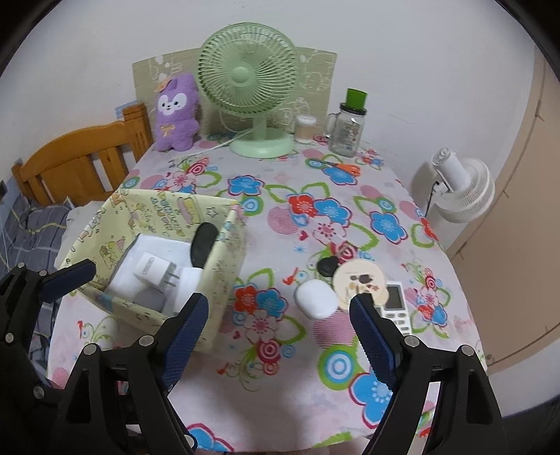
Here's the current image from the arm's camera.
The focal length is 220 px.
closer one (point column 191, row 366, point column 333, row 258): point column 191, row 366
depth reading for point column 283, row 170: 0.461 metres
point column 175, row 105 camera depth: 0.436 metres
lens-to-point column 254, row 154 distance: 0.492 metres
point column 151, row 202 camera distance: 0.250 metres
point column 175, row 105 → point column 191, row 366 length: 0.572 metres
point column 272, row 308 camera distance: 0.259 metres
distance point column 151, row 202 to point column 283, row 170: 0.296 metres
